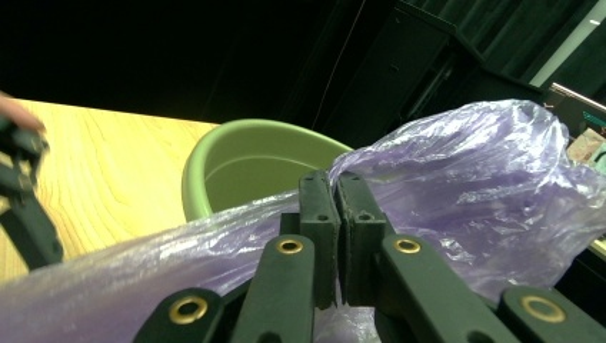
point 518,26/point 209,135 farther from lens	point 518,26
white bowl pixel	no white bowl in this image
